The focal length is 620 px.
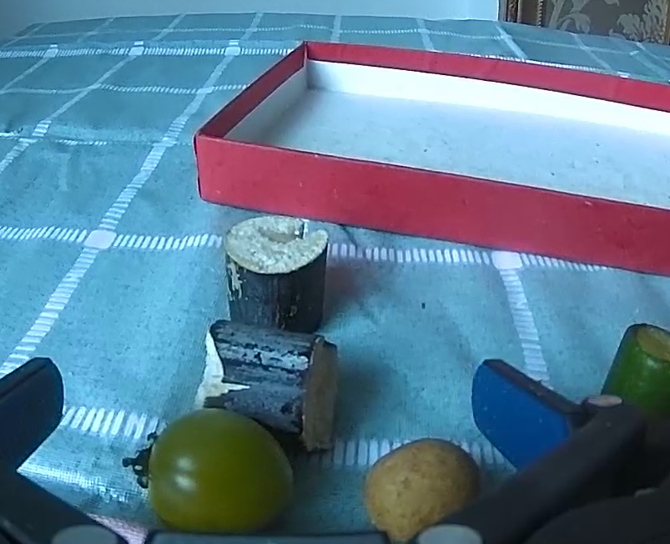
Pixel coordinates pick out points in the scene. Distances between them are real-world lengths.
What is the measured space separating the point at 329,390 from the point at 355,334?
0.152 feet

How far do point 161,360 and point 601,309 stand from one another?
0.566ft

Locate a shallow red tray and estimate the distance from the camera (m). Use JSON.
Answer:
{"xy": [454, 193], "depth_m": 0.260}

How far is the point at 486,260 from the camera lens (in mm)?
266

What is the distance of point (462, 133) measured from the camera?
371 mm

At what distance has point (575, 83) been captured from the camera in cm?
39.3

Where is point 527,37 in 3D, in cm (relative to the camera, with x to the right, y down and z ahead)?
(21.3, -24.6, 61.4)

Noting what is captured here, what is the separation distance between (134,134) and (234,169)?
0.403ft

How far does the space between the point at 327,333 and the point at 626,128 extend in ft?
0.947

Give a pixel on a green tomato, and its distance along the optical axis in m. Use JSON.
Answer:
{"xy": [222, 470], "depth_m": 0.134}

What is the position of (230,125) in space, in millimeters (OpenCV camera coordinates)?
(-54, -77, 316)

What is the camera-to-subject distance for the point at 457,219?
267mm

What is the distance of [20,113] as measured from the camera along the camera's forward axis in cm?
39.7

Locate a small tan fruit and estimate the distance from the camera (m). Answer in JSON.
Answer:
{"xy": [422, 487], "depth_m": 0.143}

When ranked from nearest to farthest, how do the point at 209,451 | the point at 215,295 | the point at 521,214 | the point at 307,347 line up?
the point at 209,451 < the point at 307,347 < the point at 215,295 < the point at 521,214

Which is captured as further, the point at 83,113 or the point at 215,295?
the point at 83,113

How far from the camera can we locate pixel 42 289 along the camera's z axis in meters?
0.235

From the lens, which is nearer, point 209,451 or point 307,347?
point 209,451

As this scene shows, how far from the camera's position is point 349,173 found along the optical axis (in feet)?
0.875

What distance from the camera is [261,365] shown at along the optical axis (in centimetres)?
16.3
